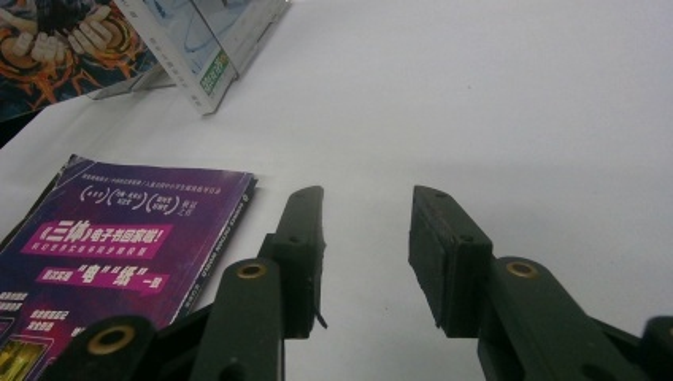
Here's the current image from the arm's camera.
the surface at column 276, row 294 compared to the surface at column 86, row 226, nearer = surface at column 276, row 294
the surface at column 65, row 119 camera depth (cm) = 40.4
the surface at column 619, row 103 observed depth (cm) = 17.0
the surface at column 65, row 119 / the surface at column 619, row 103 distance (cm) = 51.8
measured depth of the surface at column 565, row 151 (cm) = 16.5
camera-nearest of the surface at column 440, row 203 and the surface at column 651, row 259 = surface at column 440, row 203
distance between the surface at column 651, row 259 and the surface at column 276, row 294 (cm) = 14.3
